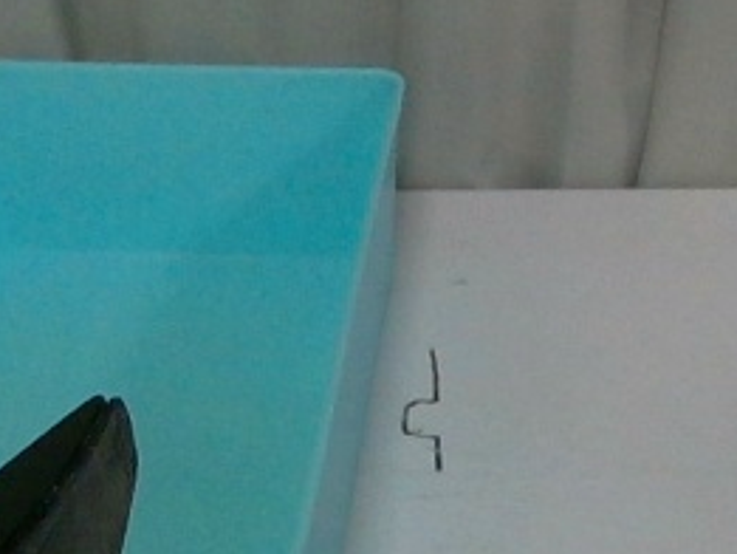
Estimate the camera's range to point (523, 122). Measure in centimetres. 58.5 centimetres
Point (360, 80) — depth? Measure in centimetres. 49.4 centimetres
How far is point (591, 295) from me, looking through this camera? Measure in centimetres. 53.9 centimetres
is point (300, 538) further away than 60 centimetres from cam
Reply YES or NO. NO
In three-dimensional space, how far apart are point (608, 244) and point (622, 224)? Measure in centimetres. 2.0 centimetres
